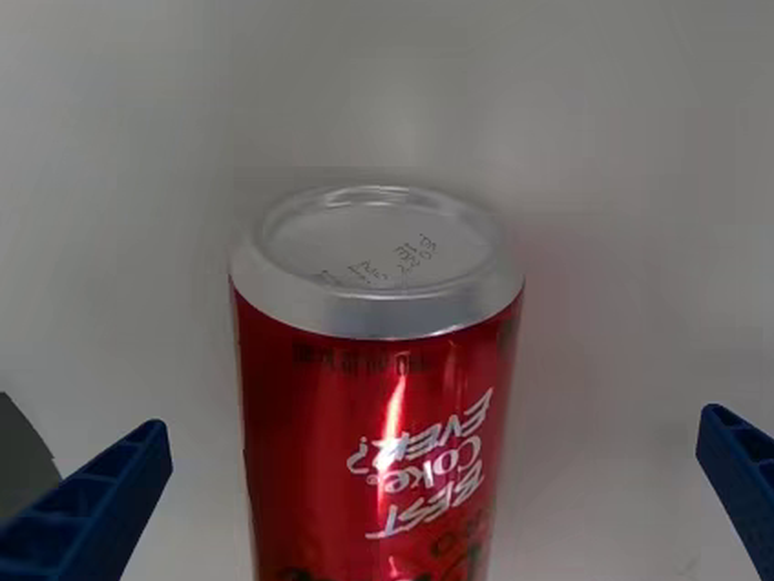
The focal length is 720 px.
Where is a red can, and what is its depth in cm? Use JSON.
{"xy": [375, 368], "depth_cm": 11.0}
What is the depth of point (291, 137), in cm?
15.7
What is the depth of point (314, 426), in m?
0.116
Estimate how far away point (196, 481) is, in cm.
21.1
